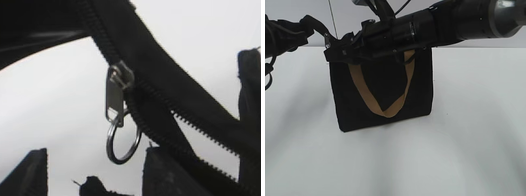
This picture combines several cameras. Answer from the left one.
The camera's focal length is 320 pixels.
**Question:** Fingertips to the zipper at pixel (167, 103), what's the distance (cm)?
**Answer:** 3.8 cm

